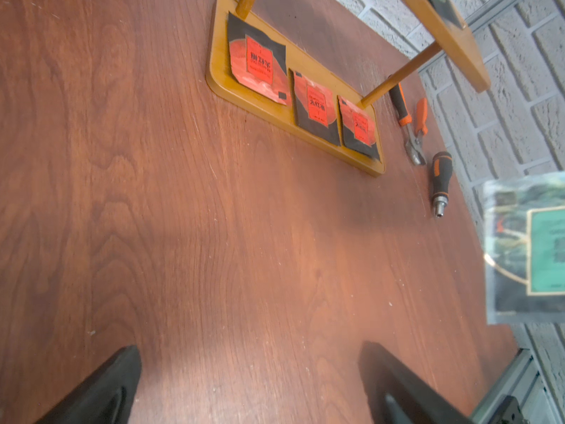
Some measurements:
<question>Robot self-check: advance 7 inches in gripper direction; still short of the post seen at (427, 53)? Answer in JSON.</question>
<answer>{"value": true}</answer>
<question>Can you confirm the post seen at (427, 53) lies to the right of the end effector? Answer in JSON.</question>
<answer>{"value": true}</answer>
